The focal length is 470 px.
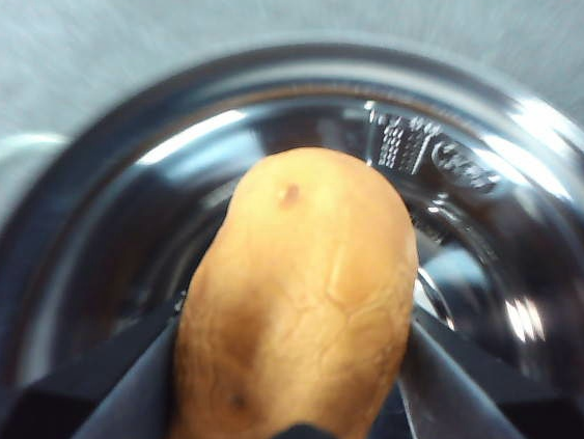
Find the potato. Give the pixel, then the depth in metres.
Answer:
(297, 303), 0.086 metres

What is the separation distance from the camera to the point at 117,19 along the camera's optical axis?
358mm

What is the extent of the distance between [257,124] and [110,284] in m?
0.100

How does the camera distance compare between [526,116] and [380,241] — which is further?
[526,116]

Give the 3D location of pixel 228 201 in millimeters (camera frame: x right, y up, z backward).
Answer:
(-29, 8, -217)

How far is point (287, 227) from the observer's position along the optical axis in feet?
0.301

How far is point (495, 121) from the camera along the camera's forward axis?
159 mm

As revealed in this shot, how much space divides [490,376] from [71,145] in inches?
6.24

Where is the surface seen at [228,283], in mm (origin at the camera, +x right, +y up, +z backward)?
(-12, -13, -91)

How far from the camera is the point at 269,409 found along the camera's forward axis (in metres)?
0.084

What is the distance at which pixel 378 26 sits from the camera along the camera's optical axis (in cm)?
33.3

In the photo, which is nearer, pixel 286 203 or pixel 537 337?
pixel 286 203

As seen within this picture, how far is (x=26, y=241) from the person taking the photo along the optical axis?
17.7cm

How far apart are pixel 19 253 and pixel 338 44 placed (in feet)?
0.468

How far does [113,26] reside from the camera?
35.7cm

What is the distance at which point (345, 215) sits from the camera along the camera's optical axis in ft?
0.304

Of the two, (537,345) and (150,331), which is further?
(537,345)

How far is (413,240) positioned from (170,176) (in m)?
0.119
